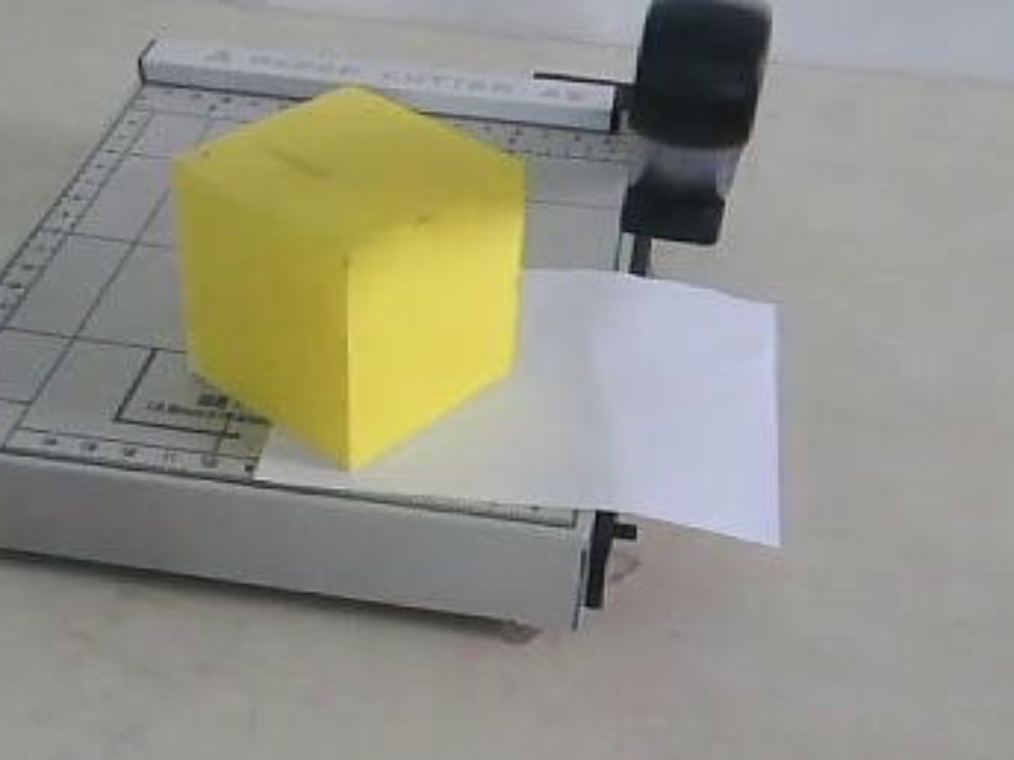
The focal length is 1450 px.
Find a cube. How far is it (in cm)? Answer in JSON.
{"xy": [349, 231], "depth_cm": 32.3}
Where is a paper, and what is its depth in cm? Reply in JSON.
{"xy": [638, 399], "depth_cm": 38.0}
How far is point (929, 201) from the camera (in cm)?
53.8
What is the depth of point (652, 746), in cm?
34.2
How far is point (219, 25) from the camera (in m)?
0.636
